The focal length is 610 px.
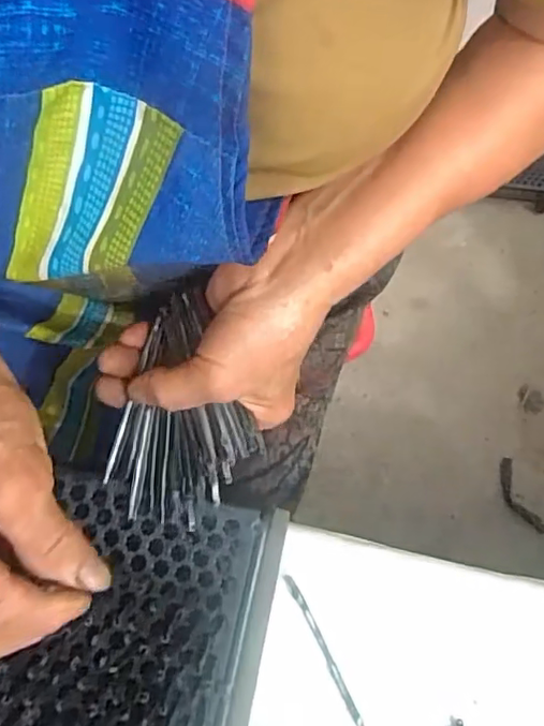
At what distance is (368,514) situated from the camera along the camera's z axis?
0.88 m

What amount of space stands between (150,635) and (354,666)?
13.6cm

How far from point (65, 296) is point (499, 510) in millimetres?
744

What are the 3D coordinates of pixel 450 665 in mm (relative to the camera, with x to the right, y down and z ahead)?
(108, 177, 393)

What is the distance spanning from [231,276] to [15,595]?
0.16 metres

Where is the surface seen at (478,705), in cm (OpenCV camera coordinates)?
(12.2, 19.6, 38.5)

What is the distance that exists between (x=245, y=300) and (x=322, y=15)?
0.13 metres

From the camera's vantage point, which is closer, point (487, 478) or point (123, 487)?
point (123, 487)

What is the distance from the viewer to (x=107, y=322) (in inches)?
16.74

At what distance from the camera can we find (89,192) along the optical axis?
0.23m

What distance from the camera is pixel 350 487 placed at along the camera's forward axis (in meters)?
0.89

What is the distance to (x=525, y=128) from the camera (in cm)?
29.1

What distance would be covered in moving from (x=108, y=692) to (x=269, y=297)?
7.94 inches

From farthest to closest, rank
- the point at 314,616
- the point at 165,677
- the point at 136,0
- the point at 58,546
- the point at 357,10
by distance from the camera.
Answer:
the point at 314,616
the point at 165,677
the point at 58,546
the point at 357,10
the point at 136,0

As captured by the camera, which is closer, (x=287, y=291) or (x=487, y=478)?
(x=287, y=291)

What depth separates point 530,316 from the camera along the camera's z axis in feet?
3.30

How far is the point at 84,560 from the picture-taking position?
26.1 centimetres

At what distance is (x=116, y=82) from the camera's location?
0.19 metres

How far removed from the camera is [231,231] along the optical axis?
211 mm

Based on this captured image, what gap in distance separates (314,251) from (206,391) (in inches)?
3.33

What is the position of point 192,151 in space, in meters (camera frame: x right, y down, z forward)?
(-0.027, -0.072, 0.197)

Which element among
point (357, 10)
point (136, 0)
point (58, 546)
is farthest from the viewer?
point (58, 546)
